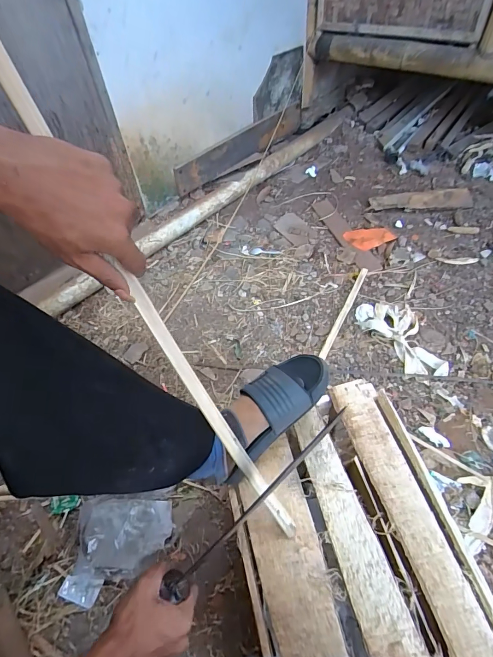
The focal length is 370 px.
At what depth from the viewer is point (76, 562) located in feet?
2.845

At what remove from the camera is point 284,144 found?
204.0 centimetres

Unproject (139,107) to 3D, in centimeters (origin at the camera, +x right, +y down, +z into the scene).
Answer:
(-46.4, -96.1, 160.4)

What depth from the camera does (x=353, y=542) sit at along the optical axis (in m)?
0.545

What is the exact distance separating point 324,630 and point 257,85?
81.92 inches

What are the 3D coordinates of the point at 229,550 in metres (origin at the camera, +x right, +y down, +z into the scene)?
(-0.041, 0.538, 0.893)

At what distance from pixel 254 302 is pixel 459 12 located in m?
1.504

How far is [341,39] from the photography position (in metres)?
1.849

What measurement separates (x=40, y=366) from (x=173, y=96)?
1.697 meters

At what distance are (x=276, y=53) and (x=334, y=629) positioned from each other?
84.19 inches

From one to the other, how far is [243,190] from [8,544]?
5.260ft

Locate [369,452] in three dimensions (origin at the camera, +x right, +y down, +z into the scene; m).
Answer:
(0.206, 0.208, 0.618)

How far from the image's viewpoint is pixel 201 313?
141.2 cm

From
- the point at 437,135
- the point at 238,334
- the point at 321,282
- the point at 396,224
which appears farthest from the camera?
the point at 437,135

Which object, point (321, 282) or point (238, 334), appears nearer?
point (238, 334)

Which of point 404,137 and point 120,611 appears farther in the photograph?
point 404,137

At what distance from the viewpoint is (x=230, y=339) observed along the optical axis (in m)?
1.310

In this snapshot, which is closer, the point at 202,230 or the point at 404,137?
the point at 202,230

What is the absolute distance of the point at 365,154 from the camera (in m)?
2.009

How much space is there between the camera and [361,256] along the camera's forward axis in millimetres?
1537

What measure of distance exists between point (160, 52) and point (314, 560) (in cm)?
169.5

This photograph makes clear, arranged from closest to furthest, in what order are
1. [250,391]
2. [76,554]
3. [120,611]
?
1. [120,611]
2. [250,391]
3. [76,554]

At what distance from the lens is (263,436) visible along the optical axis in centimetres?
57.5
